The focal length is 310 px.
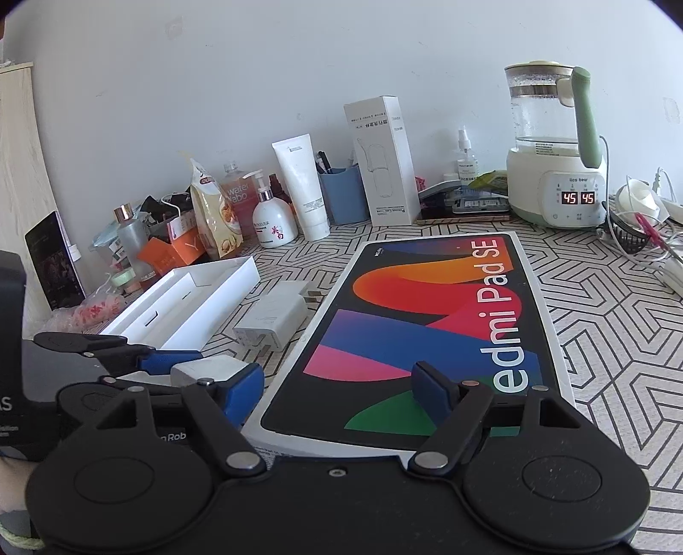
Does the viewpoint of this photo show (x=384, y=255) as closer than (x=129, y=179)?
Yes

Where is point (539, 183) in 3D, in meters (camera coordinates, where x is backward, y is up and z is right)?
(-0.333, 0.147, 0.263)

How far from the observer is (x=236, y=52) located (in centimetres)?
50.5

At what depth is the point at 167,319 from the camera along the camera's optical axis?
1.345ft

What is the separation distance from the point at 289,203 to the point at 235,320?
0.34 m

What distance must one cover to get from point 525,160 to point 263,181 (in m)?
0.45

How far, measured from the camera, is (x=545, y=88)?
0.27 m

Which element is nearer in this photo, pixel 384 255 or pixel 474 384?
pixel 474 384

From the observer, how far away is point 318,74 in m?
0.51

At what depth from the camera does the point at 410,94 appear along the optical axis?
19.22 inches

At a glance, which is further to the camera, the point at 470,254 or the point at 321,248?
the point at 321,248

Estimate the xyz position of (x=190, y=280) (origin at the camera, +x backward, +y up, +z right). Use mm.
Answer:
(-481, 27, -239)

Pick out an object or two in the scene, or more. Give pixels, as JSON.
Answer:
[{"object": "white block", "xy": [205, 370]}]

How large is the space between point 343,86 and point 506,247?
1.487 feet

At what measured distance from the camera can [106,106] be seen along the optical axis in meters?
0.61

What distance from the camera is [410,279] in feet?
0.86

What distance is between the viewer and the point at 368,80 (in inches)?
19.41

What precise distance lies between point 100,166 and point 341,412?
1.03 m
